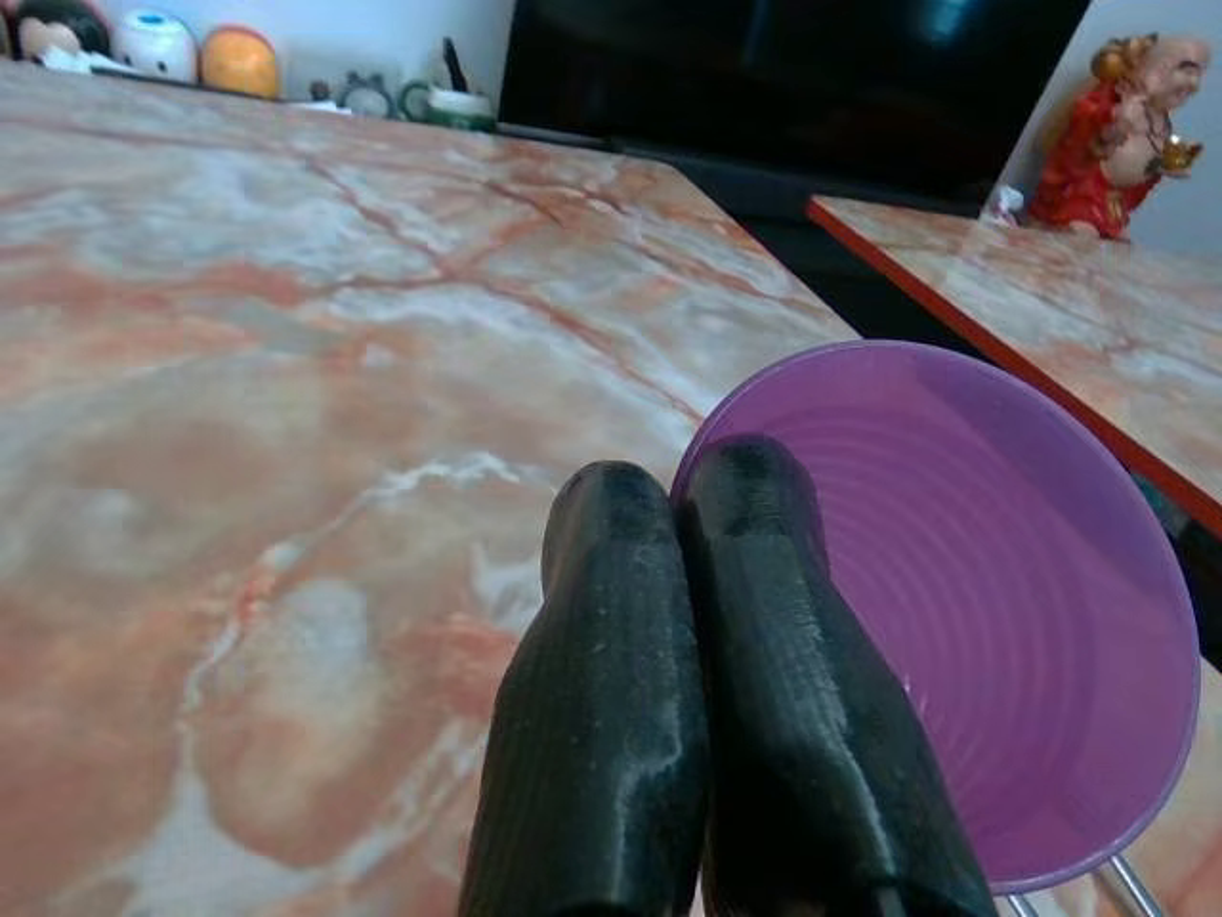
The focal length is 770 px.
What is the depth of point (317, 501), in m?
0.298
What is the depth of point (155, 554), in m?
0.259
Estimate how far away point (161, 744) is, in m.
0.208
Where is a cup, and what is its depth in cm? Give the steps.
Position in the image: (426, 104)
Edge pixels: (399, 97), (493, 115)
Size in the image = √((493 - 399)² + (115 - 97)²) = 96 px
Physical size ≈ 14.6 cm
Depth = focal length · physical size / size in the image = 770 · 14.6 / 96 = 117.1 cm
